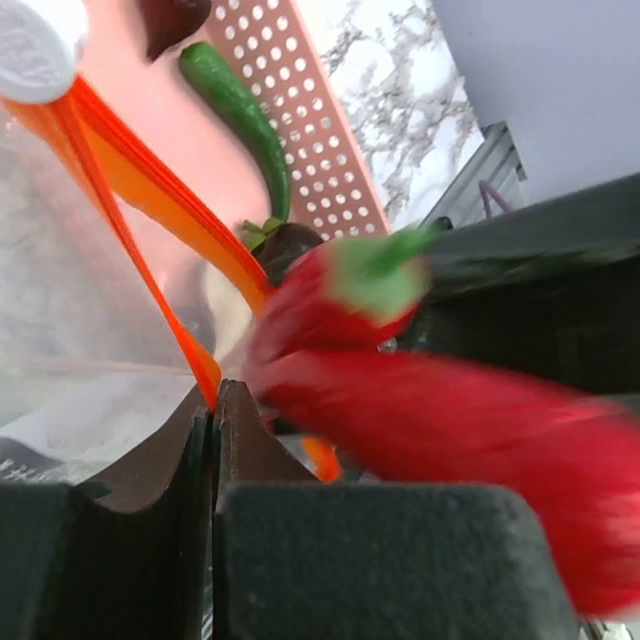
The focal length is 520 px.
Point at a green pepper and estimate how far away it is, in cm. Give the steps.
Pixel: (204, 67)
Edges: (192, 44), (290, 198)
Apparent size = √((290 − 192)² + (198 − 44)²) = 183 px
Actual size ≈ 13.7 cm
Distance from the camera = focal length × actual size ÷ apparent size = 520 × 13.7 ÷ 183 = 38.9 cm
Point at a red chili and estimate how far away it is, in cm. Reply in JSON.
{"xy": [420, 419], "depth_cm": 10.0}
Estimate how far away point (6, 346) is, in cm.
31.3
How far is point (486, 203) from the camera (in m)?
0.671
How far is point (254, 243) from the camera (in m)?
0.414
